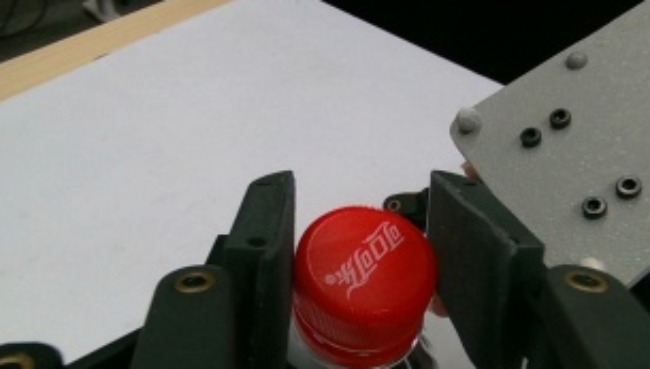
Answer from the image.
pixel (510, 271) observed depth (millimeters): 76
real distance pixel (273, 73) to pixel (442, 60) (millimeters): 191
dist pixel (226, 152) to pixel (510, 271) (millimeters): 350
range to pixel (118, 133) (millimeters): 411
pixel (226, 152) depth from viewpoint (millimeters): 404
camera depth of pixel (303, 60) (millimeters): 508
